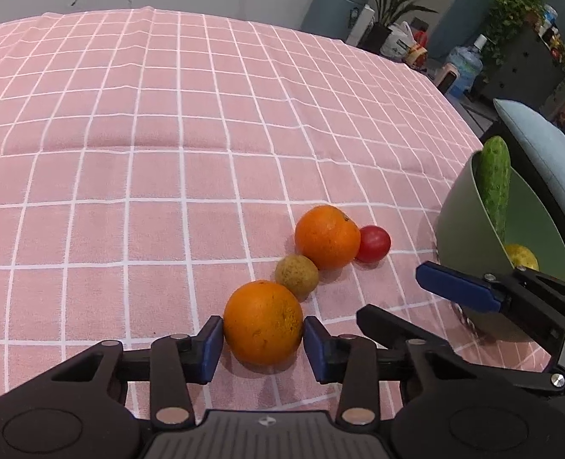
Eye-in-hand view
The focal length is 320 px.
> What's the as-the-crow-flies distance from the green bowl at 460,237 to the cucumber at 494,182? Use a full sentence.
distance from the green bowl at 460,237 to the cucumber at 494,182 is roughly 7.1 centimetres
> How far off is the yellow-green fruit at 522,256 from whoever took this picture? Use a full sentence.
The distance from the camera to the yellow-green fruit at 522,256 is 23.4 centimetres.
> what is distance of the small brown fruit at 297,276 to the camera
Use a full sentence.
The camera depth at the small brown fruit at 297,276 is 18.3 centimetres.
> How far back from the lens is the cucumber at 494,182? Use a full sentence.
The camera sees the cucumber at 494,182 at a depth of 23.5 centimetres.
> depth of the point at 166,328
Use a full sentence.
The distance between the lens and the point at 166,328 is 15.9 centimetres.
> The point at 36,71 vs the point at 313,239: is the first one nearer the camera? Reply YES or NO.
NO
